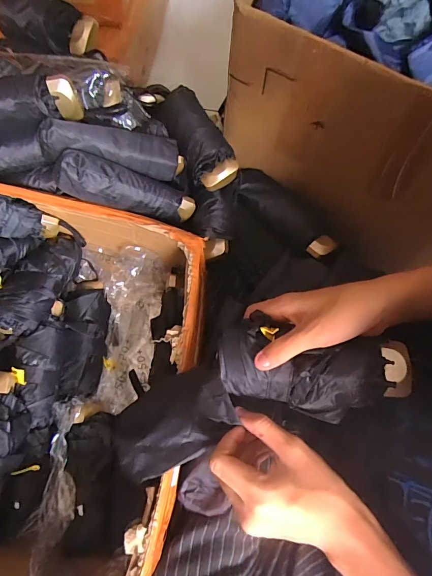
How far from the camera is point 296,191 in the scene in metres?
0.499

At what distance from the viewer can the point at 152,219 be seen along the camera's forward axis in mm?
452

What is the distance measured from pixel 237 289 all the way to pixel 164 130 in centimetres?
24.1

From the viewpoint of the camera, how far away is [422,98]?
33.5cm

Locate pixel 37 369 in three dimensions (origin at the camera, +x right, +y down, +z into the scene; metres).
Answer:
(-0.229, 0.104, 0.461)

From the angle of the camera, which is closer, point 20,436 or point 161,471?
point 161,471

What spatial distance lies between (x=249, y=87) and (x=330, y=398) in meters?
0.362

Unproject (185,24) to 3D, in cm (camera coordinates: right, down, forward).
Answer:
(-6.9, -59.4, 81.0)

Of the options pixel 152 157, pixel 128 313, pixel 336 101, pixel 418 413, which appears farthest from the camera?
pixel 128 313

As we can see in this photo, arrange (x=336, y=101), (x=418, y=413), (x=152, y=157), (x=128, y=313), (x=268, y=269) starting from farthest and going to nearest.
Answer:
(x=128, y=313) → (x=268, y=269) → (x=152, y=157) → (x=336, y=101) → (x=418, y=413)

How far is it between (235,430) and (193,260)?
19.9 centimetres

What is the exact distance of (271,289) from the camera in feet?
1.638

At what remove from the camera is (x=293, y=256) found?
1.644ft

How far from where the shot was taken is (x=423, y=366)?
32.5 cm

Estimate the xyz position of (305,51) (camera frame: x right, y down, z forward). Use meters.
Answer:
(0.089, -0.236, 0.358)

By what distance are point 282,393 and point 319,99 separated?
1.026ft

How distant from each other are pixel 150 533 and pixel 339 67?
1.548 ft

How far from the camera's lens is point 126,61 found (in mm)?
638

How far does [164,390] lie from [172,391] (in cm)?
1.3

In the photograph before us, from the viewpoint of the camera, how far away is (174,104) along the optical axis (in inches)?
20.38

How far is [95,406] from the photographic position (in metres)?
0.507

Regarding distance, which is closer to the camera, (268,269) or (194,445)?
(194,445)

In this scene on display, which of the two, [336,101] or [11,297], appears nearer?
[336,101]
